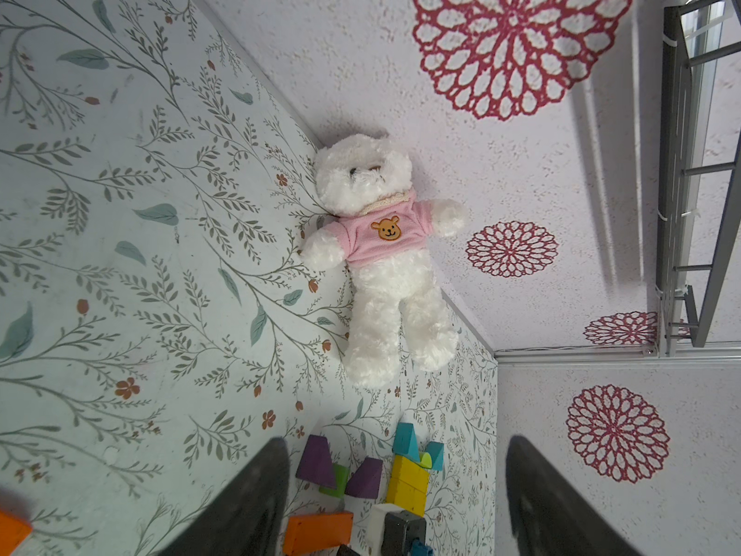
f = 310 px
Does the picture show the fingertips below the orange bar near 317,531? Nope
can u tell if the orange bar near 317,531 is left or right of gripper left
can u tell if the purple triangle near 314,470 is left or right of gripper left
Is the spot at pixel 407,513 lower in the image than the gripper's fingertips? Yep
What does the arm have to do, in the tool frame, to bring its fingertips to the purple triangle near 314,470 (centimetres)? left 9.3, down 23.0, forward 14.3
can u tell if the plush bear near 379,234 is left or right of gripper left
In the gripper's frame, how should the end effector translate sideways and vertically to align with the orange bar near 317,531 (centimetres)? left 8.8, down 28.1
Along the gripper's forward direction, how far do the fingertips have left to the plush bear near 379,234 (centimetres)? 31.3
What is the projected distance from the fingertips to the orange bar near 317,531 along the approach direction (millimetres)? 114
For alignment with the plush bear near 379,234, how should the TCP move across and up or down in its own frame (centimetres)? left 3.1, down 4.7
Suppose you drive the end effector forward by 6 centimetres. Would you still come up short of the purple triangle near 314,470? Yep
